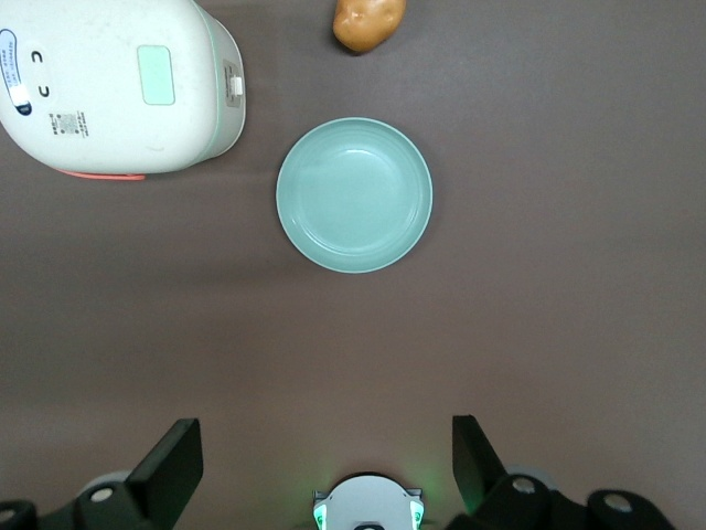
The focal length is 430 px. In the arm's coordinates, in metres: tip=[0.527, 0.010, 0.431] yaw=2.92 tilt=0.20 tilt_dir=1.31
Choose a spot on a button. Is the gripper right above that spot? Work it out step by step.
Button: at (158, 75)
Spot straight below the gripper: (353, 201)
Error right in the image: about -0.152 m
Error up in the image: about 0.139 m
Image right, in the arm's axes = (cos(yaw), sin(yaw)) = (cos(2.92), sin(2.92)) = (-0.976, 0.220)
Image up, in the arm's axes = (-sin(yaw), cos(yaw)) = (-0.220, -0.976)
Move = error right * image right + error up * image up = -0.152 * (-0.976, 0.220) + 0.139 * (-0.220, -0.976) = (0.118, -0.169) m
Target = tip + move = (0.527, 0.010) + (0.118, -0.169) = (0.645, -0.159) m
Distance to move = sqrt(0.118^2 + (-0.169)^2) = 0.206 m
Lined up (within 0.02 m)? 0.206 >= 0.02, so no
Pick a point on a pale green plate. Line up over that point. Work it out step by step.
Pale green plate: at (353, 195)
Spot straight below the gripper: (353, 201)
Error right in the image: about 0.001 m
Error up in the image: about 0.006 m
Image right, in the arm's axes = (cos(yaw), sin(yaw)) = (cos(2.92), sin(2.92)) = (-0.976, 0.220)
Image up, in the arm's axes = (-sin(yaw), cos(yaw)) = (-0.220, -0.976)
Move = error right * image right + error up * image up = 0.001 * (-0.976, 0.220) + 0.006 * (-0.220, -0.976) = (-0.002, -0.006) m
Target = tip + move = (0.527, 0.010) + (-0.002, -0.006) = (0.525, 0.004) m
Distance to move = sqrt((-0.002)^2 + (-0.006)^2) = 0.006 m
Lined up before moving (within 0.02 m)? 0.006 < 0.02, so yes
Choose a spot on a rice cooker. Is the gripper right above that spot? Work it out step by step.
Rice cooker: at (111, 89)
Spot straight below the gripper: (353, 201)
Error right in the image: about -0.192 m
Error up in the image: about 0.129 m
Image right, in the arm's axes = (cos(yaw), sin(yaw)) = (cos(2.92), sin(2.92)) = (-0.976, 0.220)
Image up, in the arm's axes = (-sin(yaw), cos(yaw)) = (-0.220, -0.976)
Move = error right * image right + error up * image up = -0.192 * (-0.976, 0.220) + 0.129 * (-0.220, -0.976) = (0.159, -0.168) m
Target = tip + move = (0.527, 0.010) + (0.159, -0.168) = (0.686, -0.158) m
Distance to move = sqrt(0.159^2 + (-0.168)^2) = 0.231 m
Lined up (within 0.02 m)? 0.231 >= 0.02, so no
